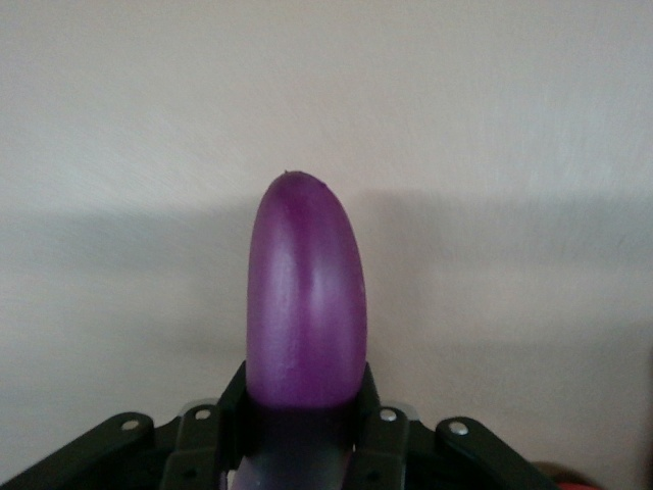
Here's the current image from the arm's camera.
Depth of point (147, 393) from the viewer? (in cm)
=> Its depth is about 20.7 centimetres.
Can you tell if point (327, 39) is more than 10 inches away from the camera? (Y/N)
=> N
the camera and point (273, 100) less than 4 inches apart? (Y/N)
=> N
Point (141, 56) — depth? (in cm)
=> The camera is 18.4 centimetres from point (141, 56).
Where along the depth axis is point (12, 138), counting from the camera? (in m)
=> Close to 0.196 metres.
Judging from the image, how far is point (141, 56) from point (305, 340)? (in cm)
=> Straight line: 15.9 centimetres.
